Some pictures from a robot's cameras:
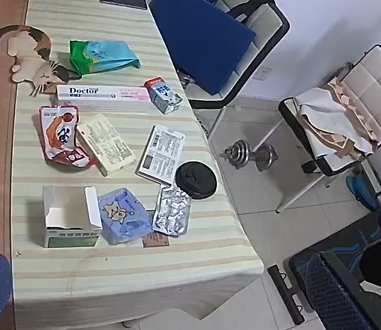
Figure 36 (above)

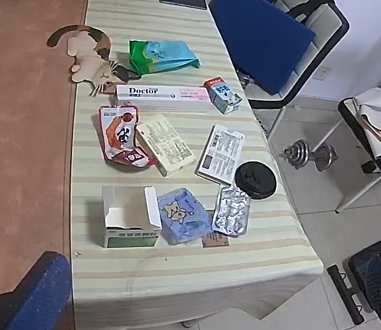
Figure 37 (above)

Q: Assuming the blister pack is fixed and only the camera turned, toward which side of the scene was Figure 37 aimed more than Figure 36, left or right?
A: left
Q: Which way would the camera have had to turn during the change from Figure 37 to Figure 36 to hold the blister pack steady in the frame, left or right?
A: left
